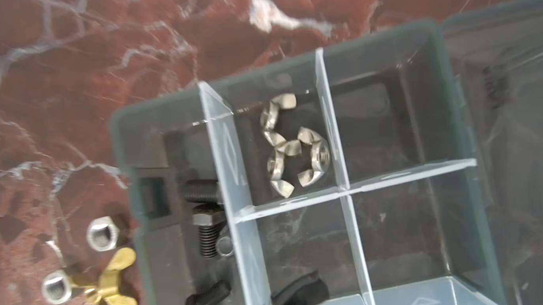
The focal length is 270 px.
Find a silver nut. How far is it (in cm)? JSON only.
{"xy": [105, 232], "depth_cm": 21.0}
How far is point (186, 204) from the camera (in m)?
0.207
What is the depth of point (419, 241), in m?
0.187
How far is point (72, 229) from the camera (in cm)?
21.8
